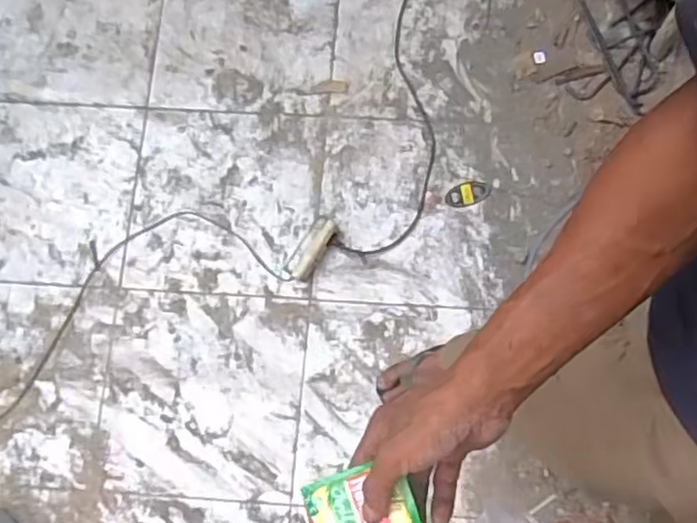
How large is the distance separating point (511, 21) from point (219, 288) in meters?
0.850

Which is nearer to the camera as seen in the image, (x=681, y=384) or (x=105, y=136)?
(x=681, y=384)

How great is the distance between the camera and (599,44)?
4.614 ft

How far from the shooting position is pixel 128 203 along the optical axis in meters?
1.466

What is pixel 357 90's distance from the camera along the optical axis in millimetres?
1457

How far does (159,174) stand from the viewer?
4.825 ft

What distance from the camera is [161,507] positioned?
1337mm

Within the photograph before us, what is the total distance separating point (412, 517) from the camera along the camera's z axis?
50.3cm

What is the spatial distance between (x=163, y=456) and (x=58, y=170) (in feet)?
2.129

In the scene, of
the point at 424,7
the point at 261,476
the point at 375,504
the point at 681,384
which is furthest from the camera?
the point at 424,7

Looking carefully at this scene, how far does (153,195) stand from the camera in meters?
1.462

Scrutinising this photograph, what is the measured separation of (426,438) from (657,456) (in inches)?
9.98

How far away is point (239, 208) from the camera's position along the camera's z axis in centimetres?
143.5

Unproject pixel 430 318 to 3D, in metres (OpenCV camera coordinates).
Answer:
(0.167, 0.113, 1.337)

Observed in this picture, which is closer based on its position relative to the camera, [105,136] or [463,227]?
[463,227]

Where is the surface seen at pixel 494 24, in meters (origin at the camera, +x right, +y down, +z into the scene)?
(0.323, -0.522, 1.443)

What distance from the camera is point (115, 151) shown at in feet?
4.905

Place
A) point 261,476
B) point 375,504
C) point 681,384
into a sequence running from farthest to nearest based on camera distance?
1. point 261,476
2. point 681,384
3. point 375,504

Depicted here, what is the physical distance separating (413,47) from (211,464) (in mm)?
959

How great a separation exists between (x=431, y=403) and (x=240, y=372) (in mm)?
950

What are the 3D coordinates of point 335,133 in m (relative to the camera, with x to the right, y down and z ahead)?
(-0.026, -0.274, 1.441)

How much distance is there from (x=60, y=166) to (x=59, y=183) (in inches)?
1.53

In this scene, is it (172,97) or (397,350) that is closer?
(397,350)
